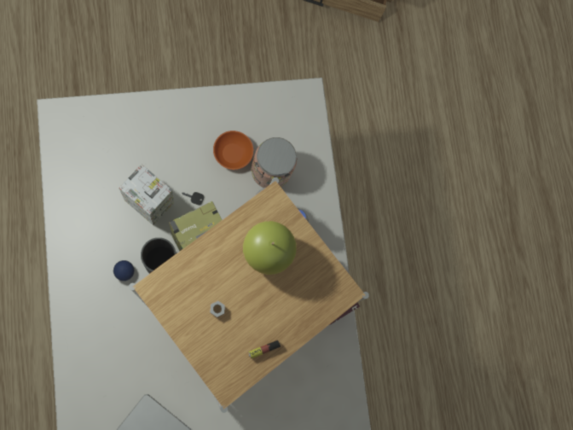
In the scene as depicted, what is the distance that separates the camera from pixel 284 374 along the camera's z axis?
1.459 m

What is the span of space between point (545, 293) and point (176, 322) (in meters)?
1.686

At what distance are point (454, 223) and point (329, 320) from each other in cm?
143.1

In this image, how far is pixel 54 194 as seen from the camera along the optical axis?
4.820ft

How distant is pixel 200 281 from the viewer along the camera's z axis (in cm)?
99.2

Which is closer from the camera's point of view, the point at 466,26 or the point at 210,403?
the point at 210,403

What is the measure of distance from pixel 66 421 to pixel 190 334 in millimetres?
564

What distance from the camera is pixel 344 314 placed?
1.427 meters

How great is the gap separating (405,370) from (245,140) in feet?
3.486

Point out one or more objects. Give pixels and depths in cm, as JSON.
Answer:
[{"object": "battery", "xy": [264, 349], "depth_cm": 97.6}, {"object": "box", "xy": [193, 224], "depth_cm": 133.2}, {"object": "bowl", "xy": [233, 149], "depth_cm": 153.2}, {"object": "ball", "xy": [124, 270], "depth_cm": 141.6}]

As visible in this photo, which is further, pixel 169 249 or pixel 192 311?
pixel 169 249

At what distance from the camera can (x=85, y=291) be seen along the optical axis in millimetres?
1440

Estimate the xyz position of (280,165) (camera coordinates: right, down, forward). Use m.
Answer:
(-0.011, -0.100, 1.421)

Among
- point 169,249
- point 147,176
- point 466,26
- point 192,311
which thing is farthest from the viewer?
point 466,26

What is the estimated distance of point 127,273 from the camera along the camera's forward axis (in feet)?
4.656

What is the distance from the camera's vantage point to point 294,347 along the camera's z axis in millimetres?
992

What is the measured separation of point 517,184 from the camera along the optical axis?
2400 mm

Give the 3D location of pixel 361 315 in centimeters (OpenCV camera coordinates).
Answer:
(23.7, 31.5, 224.9)
